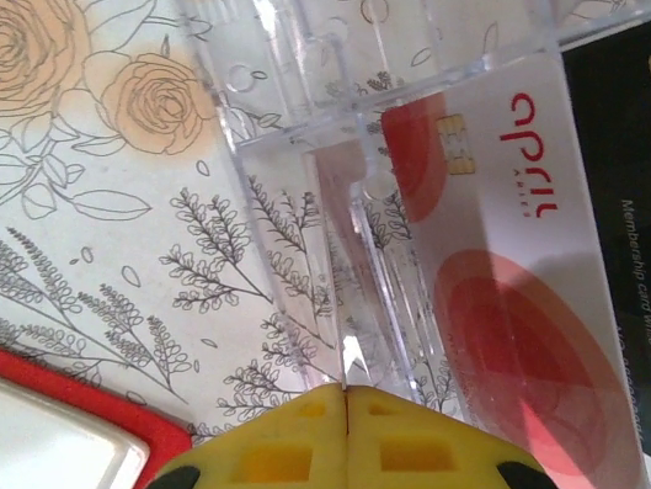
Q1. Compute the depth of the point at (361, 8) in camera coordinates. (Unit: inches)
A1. ~5.1 inches

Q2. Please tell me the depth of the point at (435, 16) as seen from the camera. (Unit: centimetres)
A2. ~13.1 centimetres

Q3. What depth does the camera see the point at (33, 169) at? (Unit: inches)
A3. ~5.1 inches

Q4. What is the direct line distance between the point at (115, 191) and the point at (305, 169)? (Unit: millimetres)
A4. ~53 millimetres

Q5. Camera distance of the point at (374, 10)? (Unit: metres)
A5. ~0.130 metres

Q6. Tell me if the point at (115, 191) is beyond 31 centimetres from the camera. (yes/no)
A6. no

